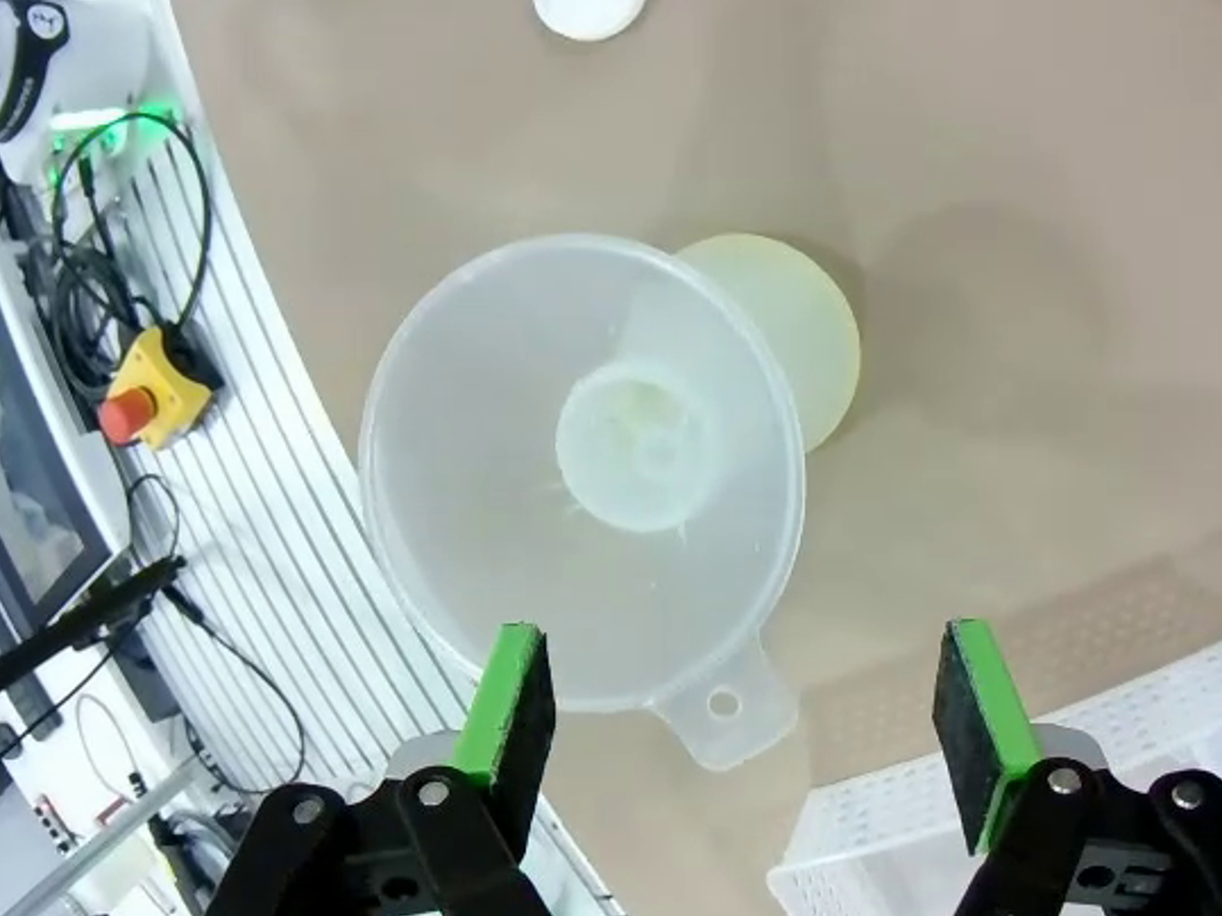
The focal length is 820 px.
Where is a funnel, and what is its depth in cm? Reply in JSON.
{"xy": [583, 438], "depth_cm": 21.6}
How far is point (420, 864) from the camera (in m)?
0.09
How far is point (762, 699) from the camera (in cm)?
16.0
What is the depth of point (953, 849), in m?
0.42
